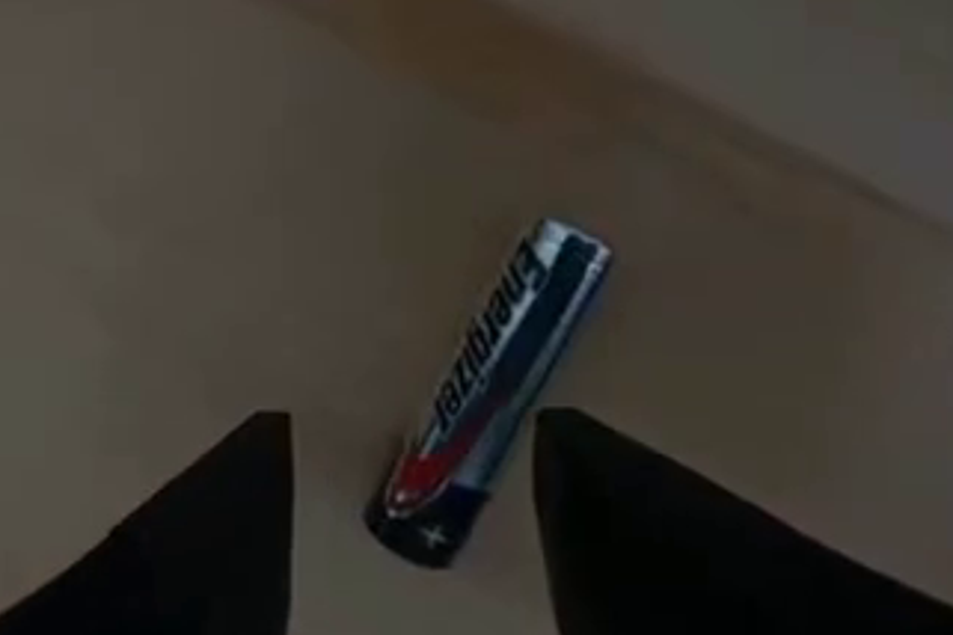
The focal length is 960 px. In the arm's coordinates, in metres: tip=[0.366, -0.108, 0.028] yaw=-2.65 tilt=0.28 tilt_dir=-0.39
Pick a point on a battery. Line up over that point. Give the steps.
Battery: pixel (437, 485)
Spot straight below the gripper: (441, 399)
Offset right in the picture ≈ 0.000 m
Offset up in the picture ≈ -0.013 m
Picture right, in the arm's axes = (cos(yaw), sin(yaw)) = (cos(-2.65), sin(-2.65)) = (-0.882, -0.472)
Picture up, in the arm's axes = (-sin(yaw), cos(yaw)) = (0.472, -0.882)
Move = offset right · picture right + offset up · picture up = 0.000 · (-0.882, -0.472) + (-0.013) · (0.472, -0.882) = (-0.006, 0.011) m
Target = tip + move = (0.366, -0.108) + (-0.006, 0.011) = (0.360, -0.097) m
Distance to move = √((-0.006)² + 0.011²) = 0.013 m
Lined up before the move (within 0.02 m)? 0.013 < 0.02, so yes
